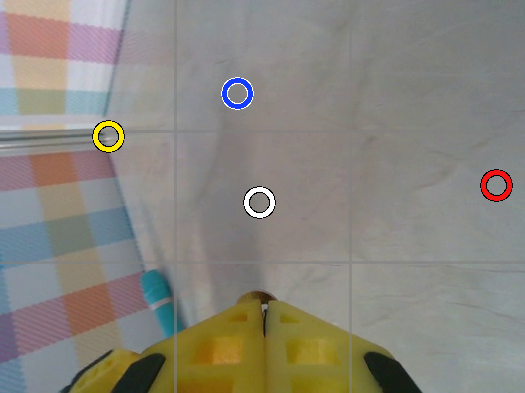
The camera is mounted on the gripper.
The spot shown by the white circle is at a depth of 33.7 centimetres.
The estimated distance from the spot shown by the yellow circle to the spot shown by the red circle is 78.3 centimetres.
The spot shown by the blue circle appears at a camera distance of 33.4 centimetres.
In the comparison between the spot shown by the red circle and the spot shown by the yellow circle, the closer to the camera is the spot shown by the red circle.
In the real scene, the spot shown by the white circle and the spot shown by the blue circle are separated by 11.5 centimetres, point to point.
